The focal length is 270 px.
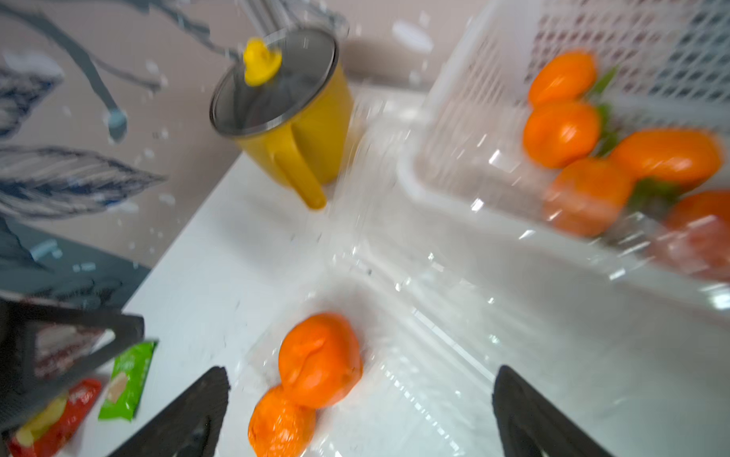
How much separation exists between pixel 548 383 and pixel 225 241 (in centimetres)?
40.9

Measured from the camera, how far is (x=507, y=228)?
17.9 cm

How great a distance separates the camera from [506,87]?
34.0 cm

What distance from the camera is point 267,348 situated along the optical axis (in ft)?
0.993

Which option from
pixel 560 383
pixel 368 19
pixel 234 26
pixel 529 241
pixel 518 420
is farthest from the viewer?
pixel 234 26

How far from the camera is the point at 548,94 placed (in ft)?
0.891

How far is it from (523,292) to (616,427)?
0.102 meters

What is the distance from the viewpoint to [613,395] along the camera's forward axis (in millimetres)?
207

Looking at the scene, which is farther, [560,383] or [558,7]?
[558,7]

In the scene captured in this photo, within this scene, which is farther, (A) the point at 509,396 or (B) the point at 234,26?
(B) the point at 234,26

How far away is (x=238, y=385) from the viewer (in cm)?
29.5

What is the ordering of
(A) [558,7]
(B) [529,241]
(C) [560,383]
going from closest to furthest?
(B) [529,241] → (C) [560,383] → (A) [558,7]

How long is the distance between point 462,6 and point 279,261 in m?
0.374

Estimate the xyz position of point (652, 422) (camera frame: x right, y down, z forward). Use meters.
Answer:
(0.205, 0.129, 0.196)

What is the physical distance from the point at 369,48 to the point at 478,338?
433 mm

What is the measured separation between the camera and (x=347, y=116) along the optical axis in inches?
13.18

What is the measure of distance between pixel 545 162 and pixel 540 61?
12.8 centimetres

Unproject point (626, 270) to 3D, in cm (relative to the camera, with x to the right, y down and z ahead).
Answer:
(14.3, 2.2, 15.0)

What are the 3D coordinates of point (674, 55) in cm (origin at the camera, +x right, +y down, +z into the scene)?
(29.0, -15.1, 25.6)

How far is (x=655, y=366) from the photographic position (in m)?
0.207

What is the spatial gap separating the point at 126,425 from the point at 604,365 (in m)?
0.498

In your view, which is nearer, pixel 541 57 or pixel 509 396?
pixel 509 396

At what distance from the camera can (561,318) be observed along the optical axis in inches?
9.31
